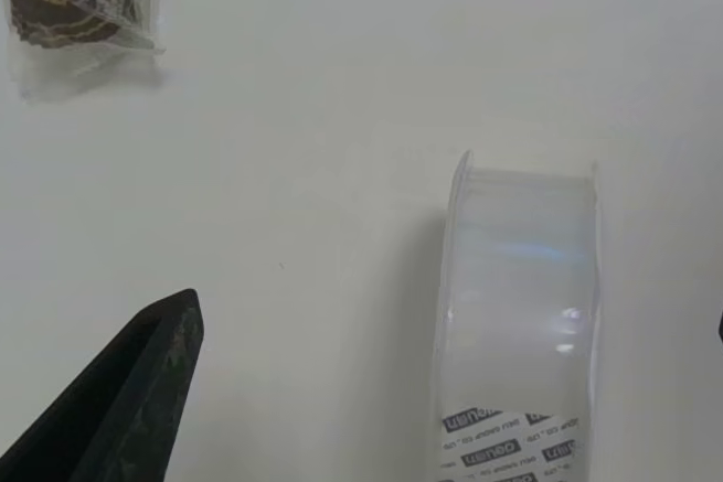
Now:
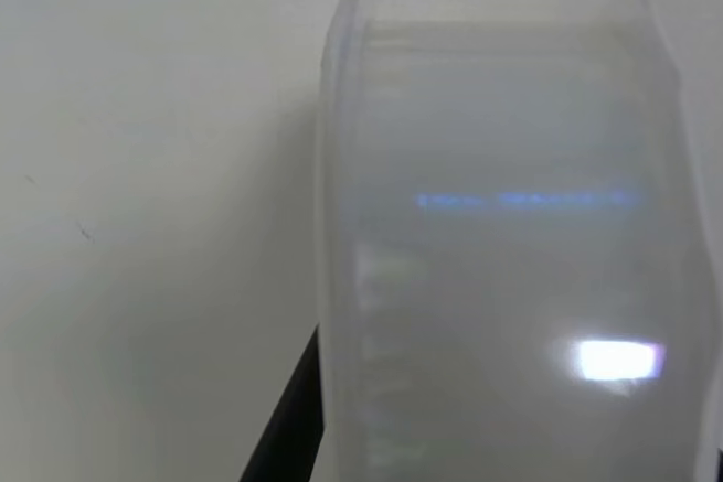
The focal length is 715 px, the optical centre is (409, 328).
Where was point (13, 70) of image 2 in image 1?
[254, 170]
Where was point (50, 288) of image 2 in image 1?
[240, 301]
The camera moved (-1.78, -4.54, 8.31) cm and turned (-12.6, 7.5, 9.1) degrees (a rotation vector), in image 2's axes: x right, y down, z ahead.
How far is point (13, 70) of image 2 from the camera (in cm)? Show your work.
Match in image 1: (254, 170)
Lens distortion: small
With the camera's turn undone = (254, 170) rotated by (12.6, -7.5, -9.1) degrees = (97, 22)
Parallax in x = 97 - 13 = 84 px
Pixels from centre = 97 - 409 = -312 px
Depth = (focal length × move right - pixels from centre × move ahead) / parallax = (715 × (-1.78) - (-312) × 8.31) / 84 = (-1272.7 - (-2592.72)) / 84 = 1320.02 / 84 = 15.7 cm
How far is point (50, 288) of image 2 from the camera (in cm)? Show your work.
Match in image 1: (240, 301)
Lens distortion: small
With the camera's turn undone = (240, 301) rotated by (12.6, -7.5, -9.1) degrees = (115, 173)
Parallax in y = 173 - 288 = -115 px
Pixels from centre = 173 - 328 = -155 px
Depth = (focal length × move down - pixels from centre × move ahead) / parallax = (715 × (-4.54) - (-155) × 8.31) / (-115) = (-3246.1 - (-1288.05)) / (-115) = -1958.05 / (-115) = 17.0 cm
